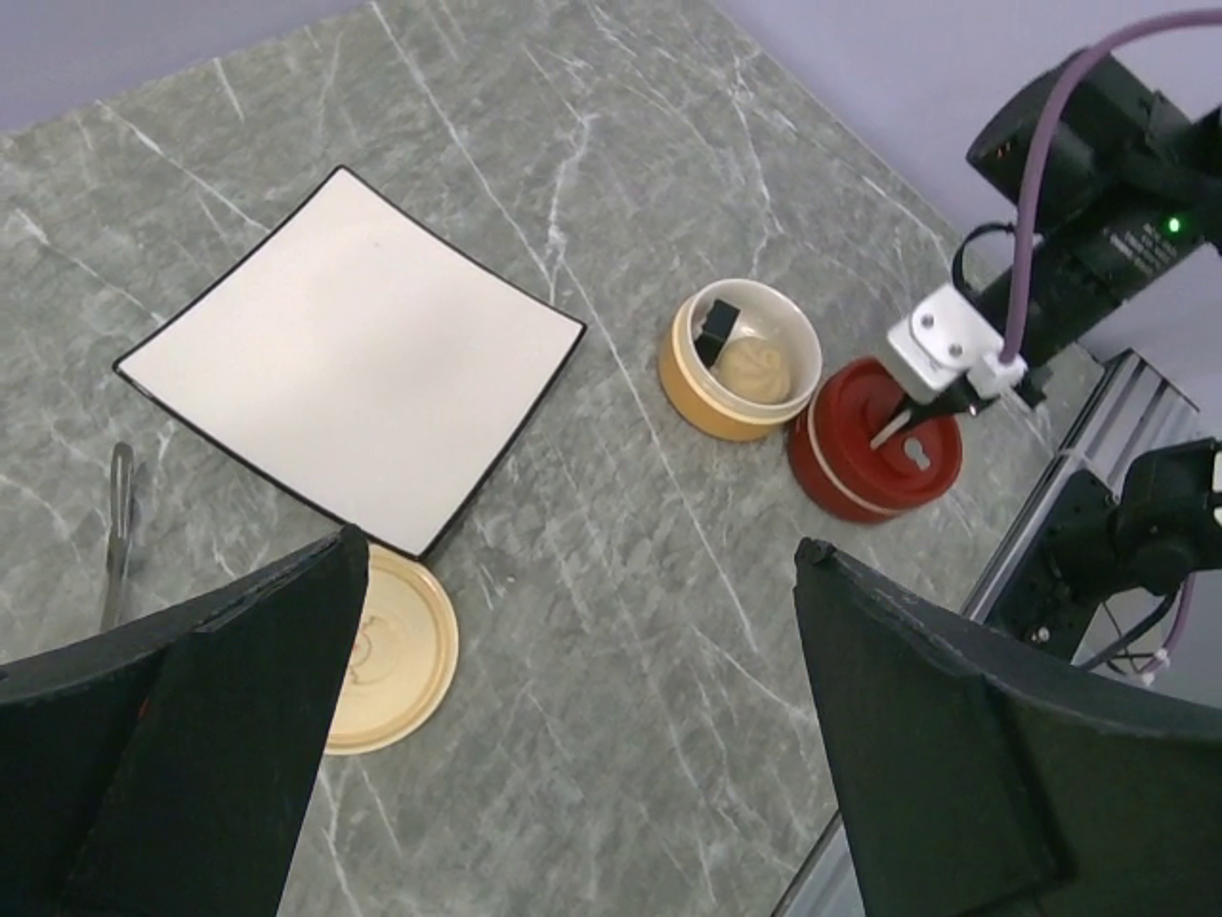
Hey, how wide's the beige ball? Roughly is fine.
5 centimeters
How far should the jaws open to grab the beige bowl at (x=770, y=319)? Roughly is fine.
12 centimeters
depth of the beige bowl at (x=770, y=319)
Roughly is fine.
58 centimeters
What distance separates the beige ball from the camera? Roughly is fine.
54 centimeters
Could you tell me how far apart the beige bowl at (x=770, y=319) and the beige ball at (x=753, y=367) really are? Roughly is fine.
6 centimeters
